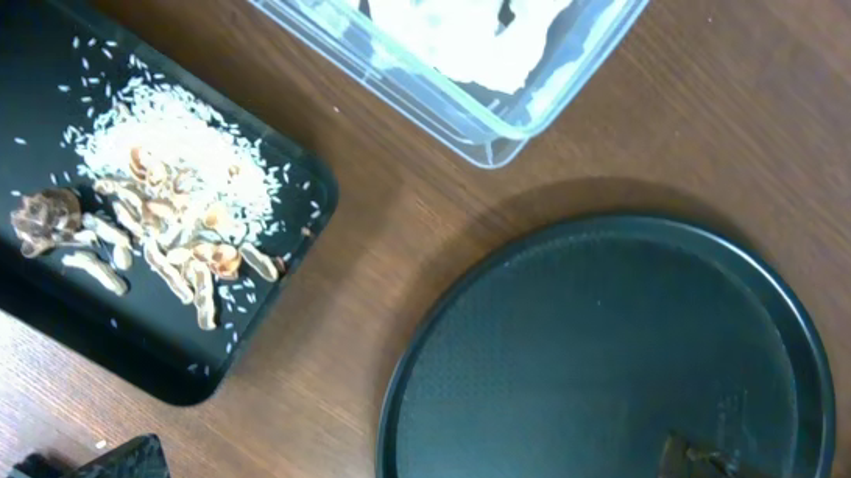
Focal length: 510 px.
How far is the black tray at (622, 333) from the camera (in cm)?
40.4
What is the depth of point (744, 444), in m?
0.413
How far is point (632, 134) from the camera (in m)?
0.380
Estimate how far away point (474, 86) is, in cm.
35.1
